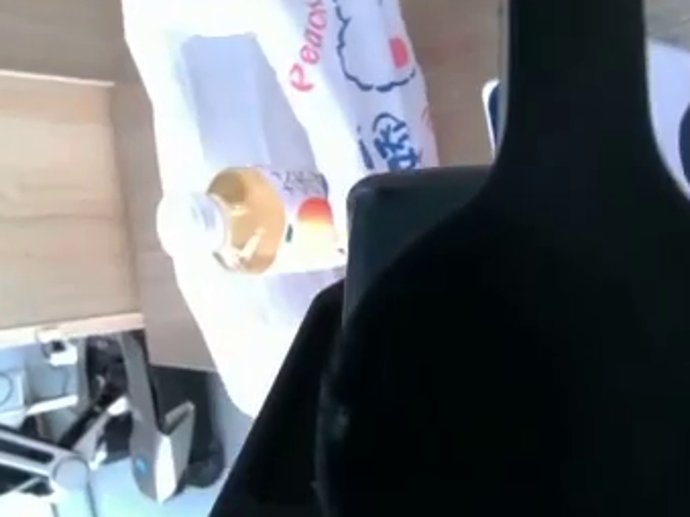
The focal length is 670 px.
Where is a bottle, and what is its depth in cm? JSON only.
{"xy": [265, 214], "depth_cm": 41.0}
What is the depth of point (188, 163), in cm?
50.0
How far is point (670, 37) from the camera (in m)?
0.352
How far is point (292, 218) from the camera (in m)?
0.416
